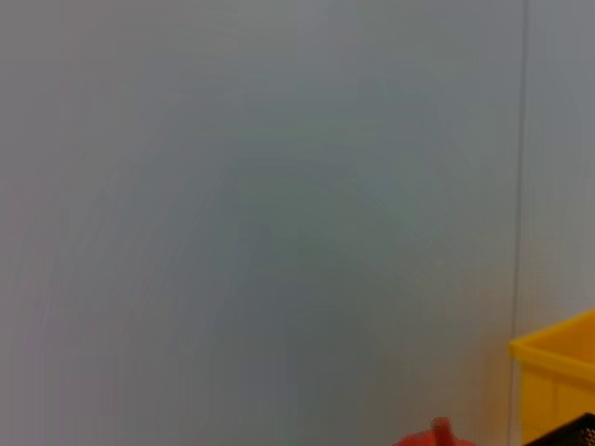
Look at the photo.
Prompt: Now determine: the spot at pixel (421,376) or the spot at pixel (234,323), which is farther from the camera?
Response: the spot at pixel (421,376)

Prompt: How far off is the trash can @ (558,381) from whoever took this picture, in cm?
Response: 38.6cm

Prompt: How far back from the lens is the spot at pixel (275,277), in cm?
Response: 32.5cm

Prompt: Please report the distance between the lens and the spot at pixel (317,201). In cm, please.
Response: 33.7cm

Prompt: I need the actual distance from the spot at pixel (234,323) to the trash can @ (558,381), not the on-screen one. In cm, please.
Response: 22.9cm

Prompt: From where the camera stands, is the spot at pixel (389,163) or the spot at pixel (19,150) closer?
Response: the spot at pixel (19,150)

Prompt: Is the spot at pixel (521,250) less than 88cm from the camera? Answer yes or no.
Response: yes

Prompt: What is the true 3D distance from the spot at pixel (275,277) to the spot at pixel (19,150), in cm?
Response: 14.9cm

